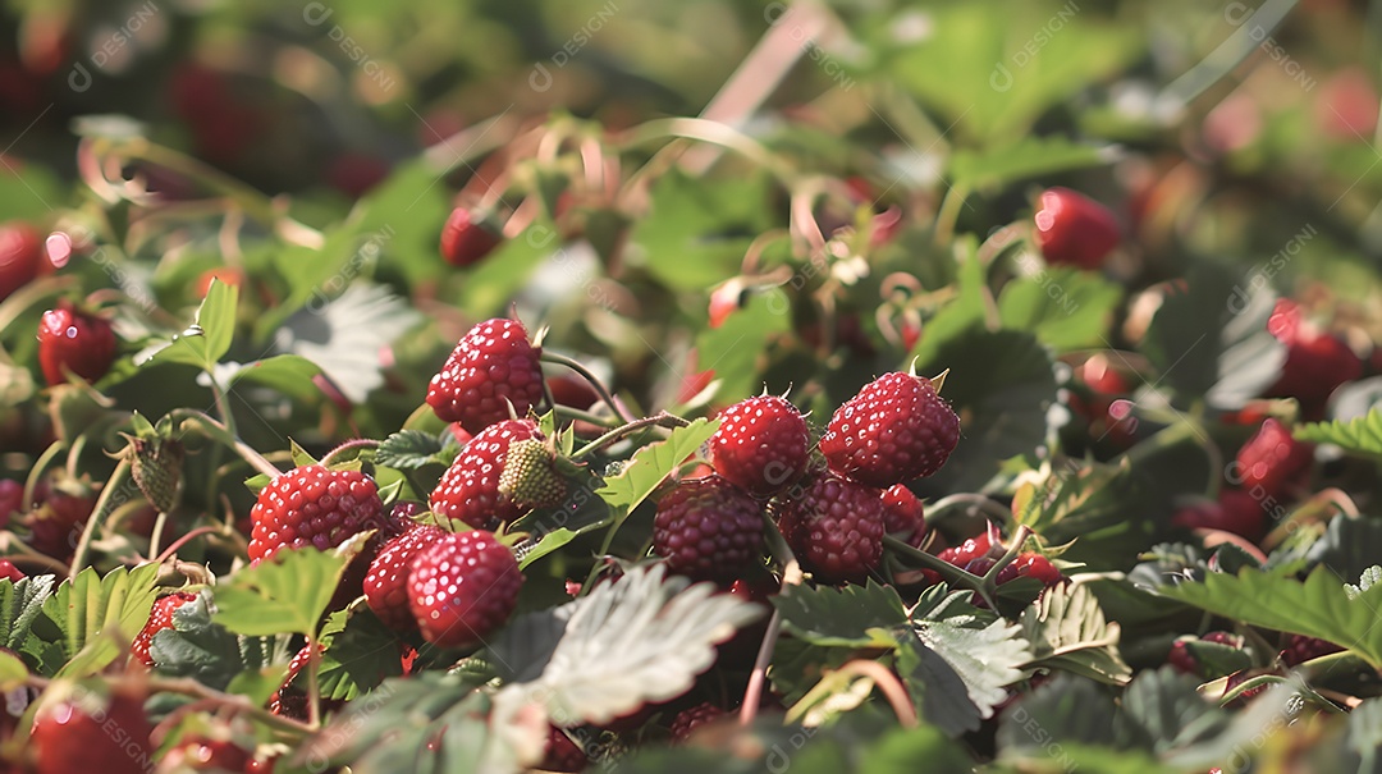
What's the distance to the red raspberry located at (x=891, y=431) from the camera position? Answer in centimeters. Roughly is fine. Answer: 26 cm.
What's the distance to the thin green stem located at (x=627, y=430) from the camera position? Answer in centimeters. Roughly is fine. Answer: 26 cm.
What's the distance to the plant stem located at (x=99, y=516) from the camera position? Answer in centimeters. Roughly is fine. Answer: 29 cm.
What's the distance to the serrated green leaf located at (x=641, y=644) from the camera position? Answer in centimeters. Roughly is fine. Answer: 23 cm.
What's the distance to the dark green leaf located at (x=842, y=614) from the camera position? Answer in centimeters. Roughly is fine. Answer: 25 cm.
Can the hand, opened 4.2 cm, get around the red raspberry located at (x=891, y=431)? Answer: Yes.
